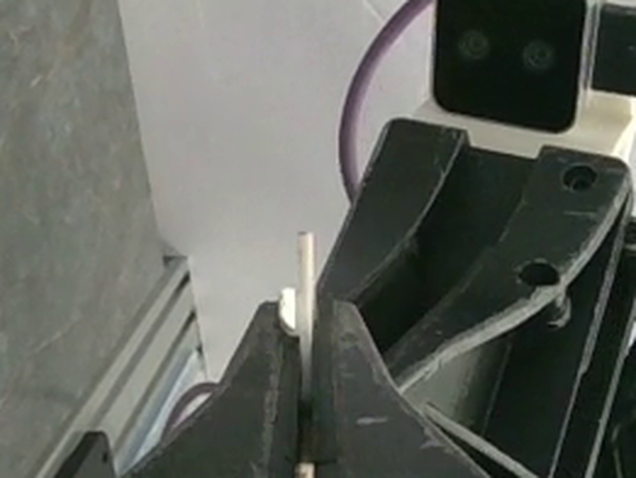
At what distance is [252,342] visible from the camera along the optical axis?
0.412 feet

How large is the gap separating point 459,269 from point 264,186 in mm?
491

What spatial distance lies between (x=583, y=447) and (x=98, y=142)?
43.4 cm

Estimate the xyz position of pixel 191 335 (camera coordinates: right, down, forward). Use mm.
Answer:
(-92, 69, 770)

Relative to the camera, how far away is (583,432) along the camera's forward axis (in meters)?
0.242

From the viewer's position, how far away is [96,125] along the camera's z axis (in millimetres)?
612

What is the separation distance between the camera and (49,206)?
54.6cm

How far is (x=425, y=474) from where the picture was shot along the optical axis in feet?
0.288

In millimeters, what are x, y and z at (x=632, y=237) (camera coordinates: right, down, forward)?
(76, 0, 256)

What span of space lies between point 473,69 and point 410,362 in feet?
0.397

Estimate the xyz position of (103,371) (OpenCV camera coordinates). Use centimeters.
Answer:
(-12.3, 7.5, 60.7)

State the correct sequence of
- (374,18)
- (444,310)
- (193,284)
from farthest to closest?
1. (193,284)
2. (374,18)
3. (444,310)

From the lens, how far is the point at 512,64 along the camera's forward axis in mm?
282

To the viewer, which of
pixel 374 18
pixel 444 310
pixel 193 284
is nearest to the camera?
pixel 444 310

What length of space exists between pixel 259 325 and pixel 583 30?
0.555 feet

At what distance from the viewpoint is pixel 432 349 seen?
7.67 inches

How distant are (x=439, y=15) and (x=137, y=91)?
1.504 feet

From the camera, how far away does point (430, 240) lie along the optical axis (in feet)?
0.802

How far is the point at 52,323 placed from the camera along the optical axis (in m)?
0.540

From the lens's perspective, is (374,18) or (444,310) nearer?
(444,310)

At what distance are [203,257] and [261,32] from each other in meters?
0.171
